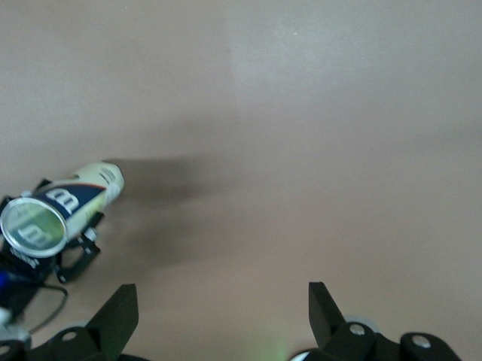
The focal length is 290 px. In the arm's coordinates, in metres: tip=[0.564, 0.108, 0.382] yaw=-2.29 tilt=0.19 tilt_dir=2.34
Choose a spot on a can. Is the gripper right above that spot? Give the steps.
Can: pixel (41, 221)
Spot straight below the gripper: (237, 152)
Error right in the image ≈ -0.267 m
Error up in the image ≈ -0.062 m
Image right, in the arm's axes = (cos(yaw), sin(yaw)) = (cos(-2.29), sin(-2.29)) = (-0.659, -0.752)
Image up, in the arm's axes = (-sin(yaw), cos(yaw)) = (0.752, -0.659)
Move = error right * image right + error up * image up = -0.267 * (-0.659, -0.752) + (-0.062) * (0.752, -0.659) = (0.129, 0.242) m
New position = tip + move = (0.564, 0.108) + (0.129, 0.242) = (0.693, 0.350) m
Distance to move = sqrt(0.129^2 + 0.242^2) = 0.274 m
Lined up (within 0.02 m)? 0.274 >= 0.02, so no
